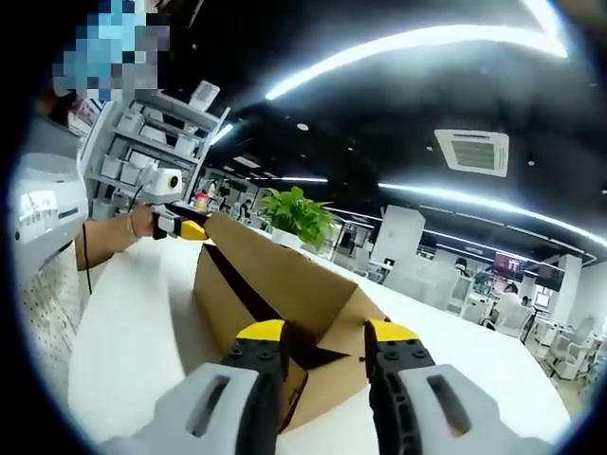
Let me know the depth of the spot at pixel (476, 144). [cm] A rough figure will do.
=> Roughly 161 centimeters
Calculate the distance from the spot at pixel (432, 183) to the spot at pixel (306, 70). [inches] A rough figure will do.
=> Roughly 115 inches
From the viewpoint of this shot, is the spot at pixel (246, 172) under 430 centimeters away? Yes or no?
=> No
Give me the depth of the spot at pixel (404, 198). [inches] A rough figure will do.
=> Roughly 188 inches
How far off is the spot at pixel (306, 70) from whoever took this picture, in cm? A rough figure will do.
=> Roughly 176 centimeters
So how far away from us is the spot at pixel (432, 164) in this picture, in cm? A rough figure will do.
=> Roughly 274 centimeters
